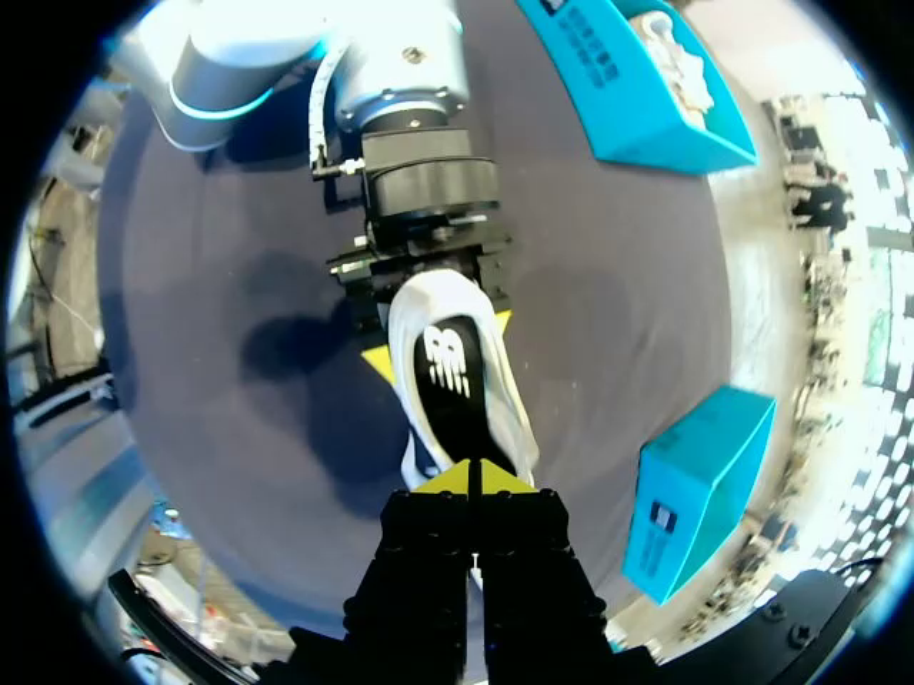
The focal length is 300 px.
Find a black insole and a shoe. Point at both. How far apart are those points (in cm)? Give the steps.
Black insole: at (449, 353), depth ≈ 23.4 cm
Shoe: at (454, 386), depth ≈ 24.0 cm
Gap in the image plane ≈ 2.7 cm
Depth gap = 24.0 - 23.4 = 0.6 cm
Straight-line distance = √(gap in the image plane² + depth gap²) = √(2.7² + 0.6²) = 2.8 cm
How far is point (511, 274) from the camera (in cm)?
28.4
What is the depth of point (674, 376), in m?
0.399
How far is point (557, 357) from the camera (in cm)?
31.5
